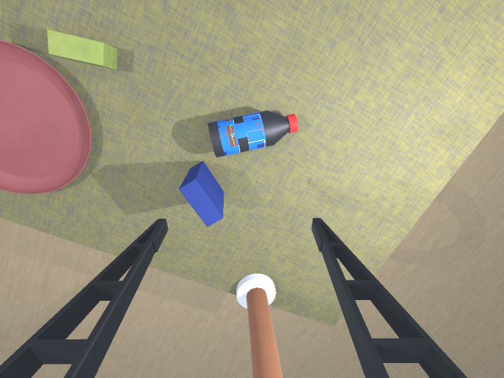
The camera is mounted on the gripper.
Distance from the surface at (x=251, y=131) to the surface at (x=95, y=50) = 24 centimeters
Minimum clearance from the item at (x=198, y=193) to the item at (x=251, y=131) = 3 centimeters
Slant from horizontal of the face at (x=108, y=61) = 90 degrees
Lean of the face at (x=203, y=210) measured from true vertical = 90 degrees
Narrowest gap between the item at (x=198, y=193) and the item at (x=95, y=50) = 19 centimeters
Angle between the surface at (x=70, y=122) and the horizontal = 0 degrees
